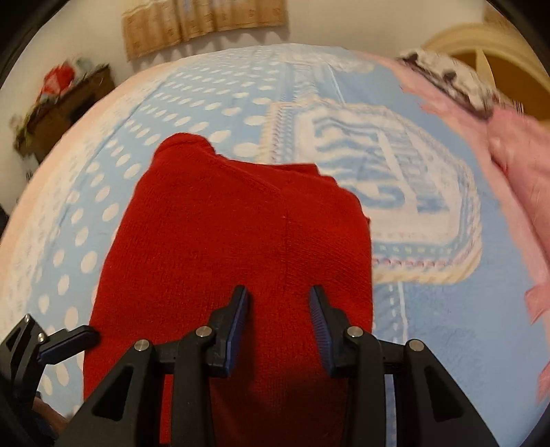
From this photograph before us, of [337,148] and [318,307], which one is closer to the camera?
[318,307]

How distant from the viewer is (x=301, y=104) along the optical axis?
29.7 centimetres

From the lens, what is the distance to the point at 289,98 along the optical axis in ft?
1.016

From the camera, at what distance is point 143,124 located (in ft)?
1.044

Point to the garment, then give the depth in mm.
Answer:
(241, 241), 133 mm

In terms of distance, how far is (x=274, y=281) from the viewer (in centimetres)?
11.8

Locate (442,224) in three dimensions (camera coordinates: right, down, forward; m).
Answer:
(0.177, -0.013, 0.175)

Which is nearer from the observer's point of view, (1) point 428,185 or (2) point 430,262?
(2) point 430,262

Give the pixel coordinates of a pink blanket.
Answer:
(516, 172)

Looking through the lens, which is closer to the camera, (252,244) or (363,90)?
(252,244)

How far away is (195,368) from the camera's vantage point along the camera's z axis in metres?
0.055

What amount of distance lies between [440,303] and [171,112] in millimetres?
497

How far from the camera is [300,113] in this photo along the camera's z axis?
28.1 centimetres

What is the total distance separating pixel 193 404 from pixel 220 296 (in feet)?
0.248

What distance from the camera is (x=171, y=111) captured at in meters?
0.328

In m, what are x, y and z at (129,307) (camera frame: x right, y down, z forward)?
(-0.096, 0.046, 0.107)

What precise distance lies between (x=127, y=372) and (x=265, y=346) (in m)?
0.070

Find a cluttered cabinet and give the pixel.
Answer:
(58, 103)

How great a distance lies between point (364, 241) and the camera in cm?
13.2

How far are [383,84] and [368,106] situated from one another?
203mm
